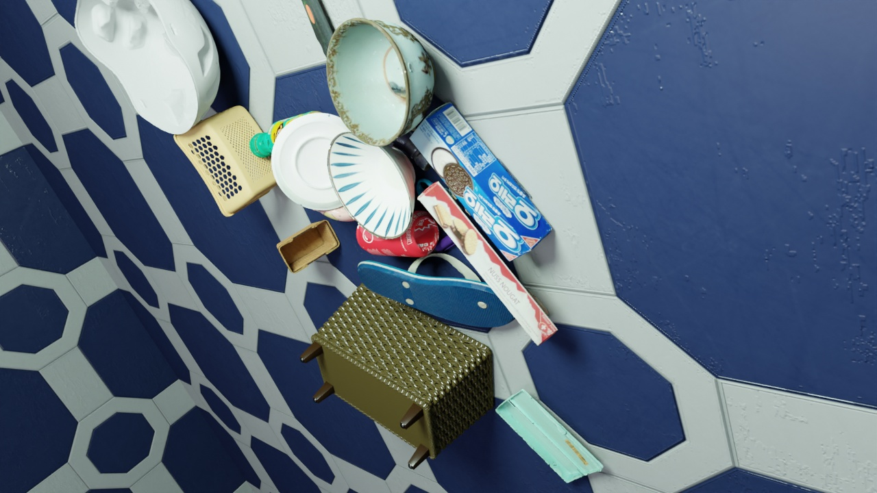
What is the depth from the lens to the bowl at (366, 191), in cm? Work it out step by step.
Opposite edges: (337, 135), (400, 236)
Real span across the view ~ 18.1 cm
Span in pixels = sqrt((400 - 337)**2 + (236 - 135)**2) = 119 px
Focal length ~ 630 px
Distance from the camera = focal length * real span / span in pixels = 630 * 18.1 / 119 = 95.8 cm
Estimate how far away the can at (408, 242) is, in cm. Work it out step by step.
Opposite edges: (360, 246), (438, 227)
Real span across the view ~ 13.3 cm
Span in pixels = sqrt((438 - 360)**2 + (246 - 227)**2) = 80 px
Distance from the camera = focal length * real span / span in pixels = 630 * 13.3 / 80 = 104.7 cm
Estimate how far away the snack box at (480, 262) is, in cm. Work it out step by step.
Opposite edges: (426, 188), (548, 337)
Real span across the view ~ 27.8 cm
Span in pixels = sqrt((548 - 426)**2 + (337 - 188)**2) = 193 px
Distance from the camera = focal length * real span / span in pixels = 630 * 27.8 / 193 = 90.7 cm
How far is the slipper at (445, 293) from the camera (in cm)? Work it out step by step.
Opposite edges: (365, 260), (511, 322)
Real span across the view ~ 26.4 cm
Span in pixels = sqrt((511 - 365)**2 + (322 - 260)**2) = 159 px
Distance from the camera = focal length * real span / span in pixels = 630 * 26.4 / 159 = 104.6 cm
